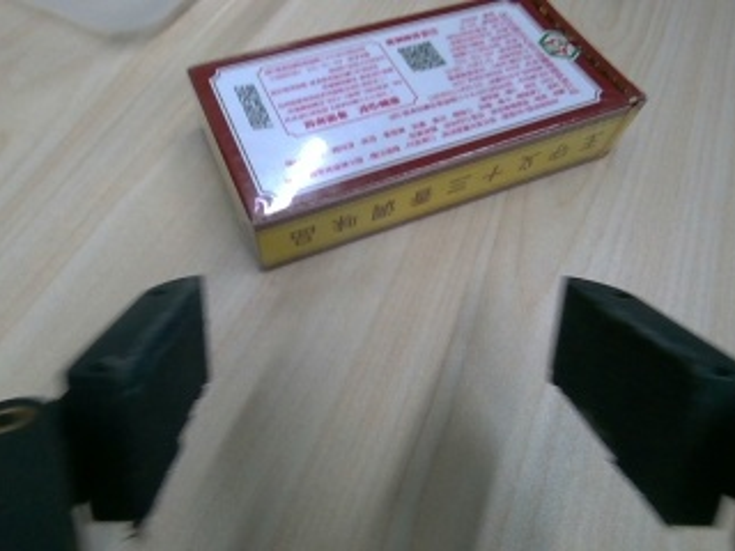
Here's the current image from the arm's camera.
The camera is separated from the surface at (214, 260) by 13.8 centimetres.
The distance separating the surface at (449, 460) and the surface at (214, 260) is roughly 8.1 centimetres.
Of the surface at (658, 409) and the surface at (481, 79), the one with the larger depth is the surface at (481, 79).
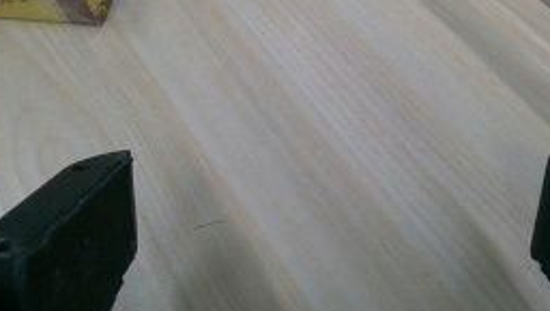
The camera is separated from the surface at (293, 157) by 12.5 centimetres.
The distance separating the surface at (59, 252) and the surface at (288, 104) is roughly 8.1 centimetres.
Of the surface at (288, 104) and the surface at (59, 252), the one with the larger depth is the surface at (288, 104).
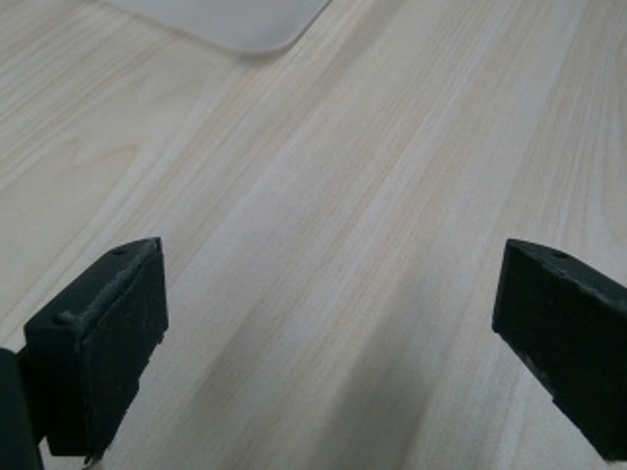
The camera is separated from the surface at (251, 79) by 17.9 centimetres.
The distance separating the surface at (171, 298) and the surface at (155, 77) is roughly 10.0 centimetres.
Of the surface at (159, 218) and the surface at (155, 77), the one with the larger depth is the surface at (155, 77).
